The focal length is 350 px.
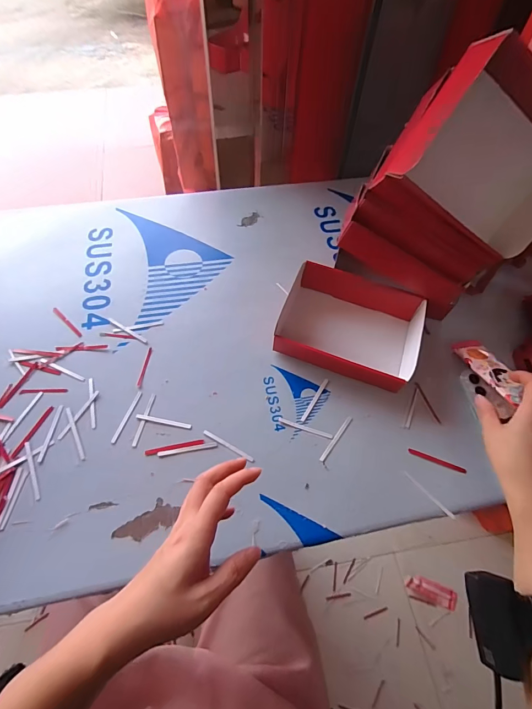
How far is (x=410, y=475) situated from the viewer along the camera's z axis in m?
0.410

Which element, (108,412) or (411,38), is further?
(411,38)

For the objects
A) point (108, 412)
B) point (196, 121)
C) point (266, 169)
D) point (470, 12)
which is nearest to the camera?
point (108, 412)

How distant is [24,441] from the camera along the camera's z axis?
40.4 cm

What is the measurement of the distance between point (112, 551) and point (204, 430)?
150 mm

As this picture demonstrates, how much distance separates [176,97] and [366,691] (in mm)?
1385

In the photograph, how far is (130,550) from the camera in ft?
1.179

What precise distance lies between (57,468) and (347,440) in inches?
13.04

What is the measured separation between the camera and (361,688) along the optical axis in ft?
2.697

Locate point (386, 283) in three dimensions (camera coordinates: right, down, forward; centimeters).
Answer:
(16.7, -9.9, 48.6)

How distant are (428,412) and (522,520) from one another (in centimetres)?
14.9

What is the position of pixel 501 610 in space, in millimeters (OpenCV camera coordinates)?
(196, 213, 297)

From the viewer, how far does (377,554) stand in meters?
0.941

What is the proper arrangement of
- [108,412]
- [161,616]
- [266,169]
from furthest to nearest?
[266,169] → [108,412] → [161,616]

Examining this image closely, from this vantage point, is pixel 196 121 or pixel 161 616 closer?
pixel 161 616

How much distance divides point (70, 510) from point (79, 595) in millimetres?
79

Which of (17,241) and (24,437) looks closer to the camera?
(24,437)

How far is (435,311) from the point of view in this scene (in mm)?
493

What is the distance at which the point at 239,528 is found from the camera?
37.1cm

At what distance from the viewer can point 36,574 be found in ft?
1.126

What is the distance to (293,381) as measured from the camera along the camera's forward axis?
46.0 cm

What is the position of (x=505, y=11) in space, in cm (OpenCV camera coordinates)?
(36.0, -51.7, 52.5)

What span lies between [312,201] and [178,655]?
71.0cm
